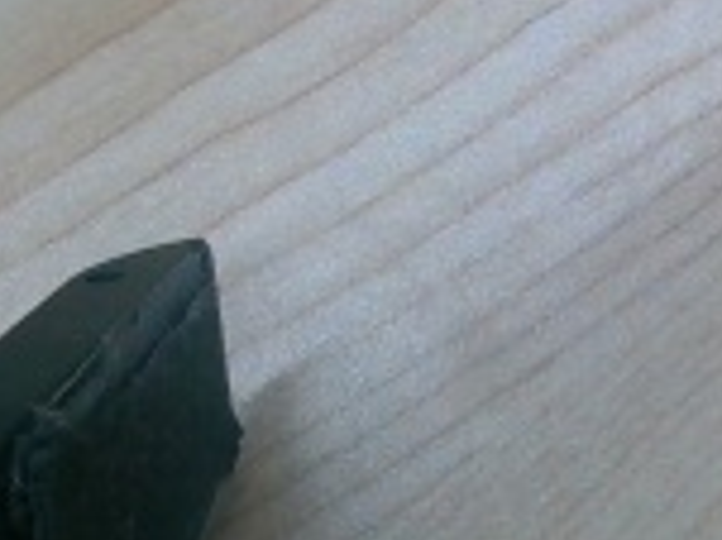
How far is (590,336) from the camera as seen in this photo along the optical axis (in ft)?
0.349

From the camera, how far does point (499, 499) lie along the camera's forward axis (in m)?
0.100

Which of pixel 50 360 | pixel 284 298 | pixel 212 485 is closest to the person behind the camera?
pixel 50 360

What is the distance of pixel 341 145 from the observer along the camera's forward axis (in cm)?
12.2

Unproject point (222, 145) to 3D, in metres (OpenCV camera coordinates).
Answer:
(-0.015, -0.014, 0.125)

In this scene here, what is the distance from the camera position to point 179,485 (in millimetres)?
82

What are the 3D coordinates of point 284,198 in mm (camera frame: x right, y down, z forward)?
(-8, -8, 120)

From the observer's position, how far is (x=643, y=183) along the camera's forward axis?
4.49 inches

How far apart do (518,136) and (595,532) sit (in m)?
0.047

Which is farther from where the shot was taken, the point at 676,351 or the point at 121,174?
the point at 121,174

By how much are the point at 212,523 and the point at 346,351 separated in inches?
0.85

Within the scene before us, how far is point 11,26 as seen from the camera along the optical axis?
0.138 metres

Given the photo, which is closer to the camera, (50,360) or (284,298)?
(50,360)

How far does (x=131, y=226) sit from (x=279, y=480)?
3.5 centimetres

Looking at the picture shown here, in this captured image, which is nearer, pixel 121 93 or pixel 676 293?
pixel 676 293

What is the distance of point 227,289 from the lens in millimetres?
116

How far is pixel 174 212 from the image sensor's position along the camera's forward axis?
0.399 ft

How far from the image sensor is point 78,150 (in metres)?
0.127

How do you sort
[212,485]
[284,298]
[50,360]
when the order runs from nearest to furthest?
[50,360]
[212,485]
[284,298]

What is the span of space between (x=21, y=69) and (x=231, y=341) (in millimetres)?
46

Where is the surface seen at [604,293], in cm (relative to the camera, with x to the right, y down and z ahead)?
(2.6, 0.3, 10.8)

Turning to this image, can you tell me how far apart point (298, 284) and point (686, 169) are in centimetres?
4.5

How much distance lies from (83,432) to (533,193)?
0.063m
